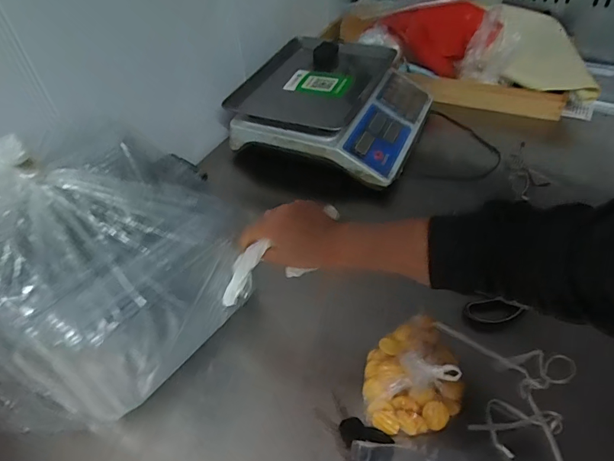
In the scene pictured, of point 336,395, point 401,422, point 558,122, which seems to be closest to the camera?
point 401,422

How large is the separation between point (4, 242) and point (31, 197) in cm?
4.4

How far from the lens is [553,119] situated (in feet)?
2.737

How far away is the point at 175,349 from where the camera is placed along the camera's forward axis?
0.443 metres

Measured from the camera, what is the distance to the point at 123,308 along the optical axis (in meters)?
0.369

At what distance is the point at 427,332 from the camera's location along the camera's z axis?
50.6 centimetres

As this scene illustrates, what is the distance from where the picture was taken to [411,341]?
1.632 feet

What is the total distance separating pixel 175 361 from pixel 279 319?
0.170 m

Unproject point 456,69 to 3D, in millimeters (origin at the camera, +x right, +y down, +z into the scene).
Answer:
(316, -341, 871)

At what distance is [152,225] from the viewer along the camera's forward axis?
409 mm

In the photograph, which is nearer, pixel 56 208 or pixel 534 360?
pixel 56 208

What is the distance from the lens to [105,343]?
0.366m

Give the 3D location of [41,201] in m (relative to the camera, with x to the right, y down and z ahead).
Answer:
(-0.239, -0.026, 0.369)

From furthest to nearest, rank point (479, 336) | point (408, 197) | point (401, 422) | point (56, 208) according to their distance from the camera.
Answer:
point (408, 197) → point (479, 336) → point (401, 422) → point (56, 208)

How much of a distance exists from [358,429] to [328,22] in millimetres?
1055

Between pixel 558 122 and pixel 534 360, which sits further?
pixel 558 122

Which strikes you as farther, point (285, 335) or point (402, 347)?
point (285, 335)

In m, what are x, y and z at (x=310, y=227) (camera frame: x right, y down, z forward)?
(0.004, -0.003, 0.429)

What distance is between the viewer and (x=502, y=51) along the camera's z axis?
850 mm

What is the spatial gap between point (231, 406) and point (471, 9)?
3.179 ft

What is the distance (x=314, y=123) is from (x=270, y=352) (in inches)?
17.46

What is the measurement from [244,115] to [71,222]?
41.4 cm

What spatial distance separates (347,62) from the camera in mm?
879
